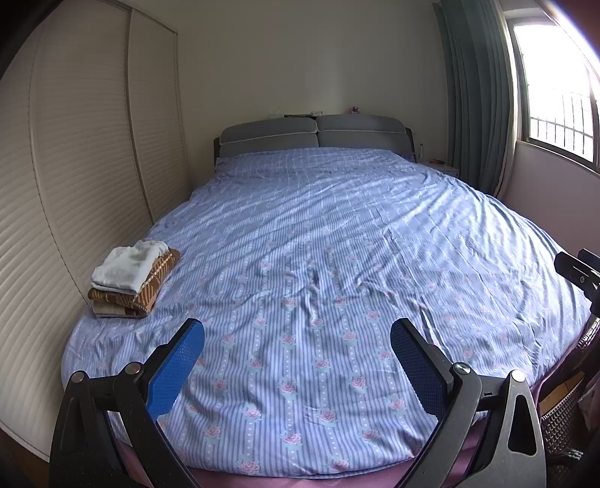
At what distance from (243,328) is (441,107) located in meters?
2.903

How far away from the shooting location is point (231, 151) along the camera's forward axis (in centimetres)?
187.2

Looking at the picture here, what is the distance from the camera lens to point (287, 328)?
388 millimetres

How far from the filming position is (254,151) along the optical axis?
6.069 feet

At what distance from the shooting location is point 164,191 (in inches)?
69.73

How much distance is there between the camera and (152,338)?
0.368m

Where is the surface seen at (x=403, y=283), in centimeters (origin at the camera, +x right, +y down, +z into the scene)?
(22.8, 6.0, 45.4)

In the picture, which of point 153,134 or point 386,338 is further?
point 153,134

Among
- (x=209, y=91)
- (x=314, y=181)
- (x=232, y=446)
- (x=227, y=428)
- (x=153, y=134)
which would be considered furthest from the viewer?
(x=209, y=91)

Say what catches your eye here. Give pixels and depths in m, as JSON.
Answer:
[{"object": "bed", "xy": [319, 233], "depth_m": 0.639}]

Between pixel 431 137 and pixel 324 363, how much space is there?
2729mm

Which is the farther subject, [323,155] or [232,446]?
[323,155]

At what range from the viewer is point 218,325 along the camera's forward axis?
1.301 feet

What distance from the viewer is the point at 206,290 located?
0.486 meters

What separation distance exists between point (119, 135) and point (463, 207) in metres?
2.046

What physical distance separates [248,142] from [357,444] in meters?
2.135

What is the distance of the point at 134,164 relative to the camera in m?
1.306

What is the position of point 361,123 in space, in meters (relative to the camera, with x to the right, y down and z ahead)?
(0.601, -1.228, 1.849)
